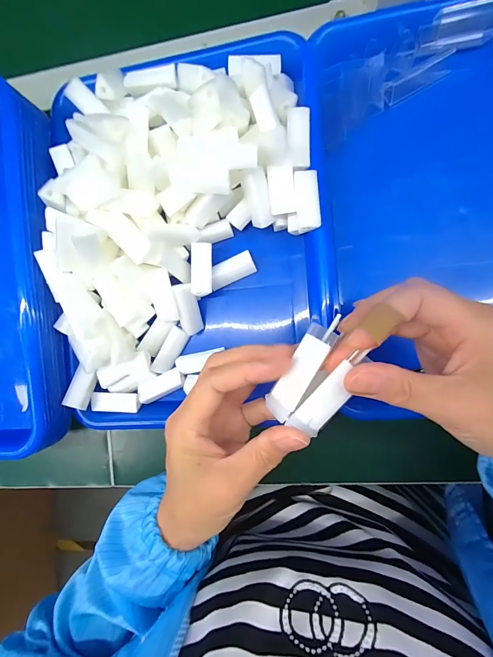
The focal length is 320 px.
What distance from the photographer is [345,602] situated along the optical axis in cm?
18.7

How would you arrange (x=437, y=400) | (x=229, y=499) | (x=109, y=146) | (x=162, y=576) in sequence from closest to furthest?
(x=437, y=400), (x=229, y=499), (x=162, y=576), (x=109, y=146)

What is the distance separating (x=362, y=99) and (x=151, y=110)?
17.6cm

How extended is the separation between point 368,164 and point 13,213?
30.1 cm

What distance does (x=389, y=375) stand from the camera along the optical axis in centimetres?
17.3

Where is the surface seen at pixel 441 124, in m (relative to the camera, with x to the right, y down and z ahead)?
(0.167, -0.176, 0.277)

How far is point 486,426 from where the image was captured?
0.561 feet

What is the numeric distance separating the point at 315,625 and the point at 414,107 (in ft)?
1.26

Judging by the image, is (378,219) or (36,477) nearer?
(378,219)

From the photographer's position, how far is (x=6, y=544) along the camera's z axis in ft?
3.23

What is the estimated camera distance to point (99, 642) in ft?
0.81

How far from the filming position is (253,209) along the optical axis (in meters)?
0.27

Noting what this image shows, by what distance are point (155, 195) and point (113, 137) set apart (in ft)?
0.16

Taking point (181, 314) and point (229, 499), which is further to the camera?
point (181, 314)

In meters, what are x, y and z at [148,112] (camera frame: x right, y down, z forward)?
(-0.076, -0.168, 0.251)

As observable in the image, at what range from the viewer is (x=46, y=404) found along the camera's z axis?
11.11 inches

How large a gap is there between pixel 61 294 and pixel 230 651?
264mm

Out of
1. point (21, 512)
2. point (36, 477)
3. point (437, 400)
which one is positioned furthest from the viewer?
point (21, 512)

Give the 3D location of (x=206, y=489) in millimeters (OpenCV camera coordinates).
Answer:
(-25, 99, 199)

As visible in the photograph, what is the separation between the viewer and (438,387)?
172 mm

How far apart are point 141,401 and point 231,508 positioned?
0.15m

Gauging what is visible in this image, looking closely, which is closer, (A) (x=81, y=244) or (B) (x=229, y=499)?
(B) (x=229, y=499)

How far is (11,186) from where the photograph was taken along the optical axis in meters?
0.27
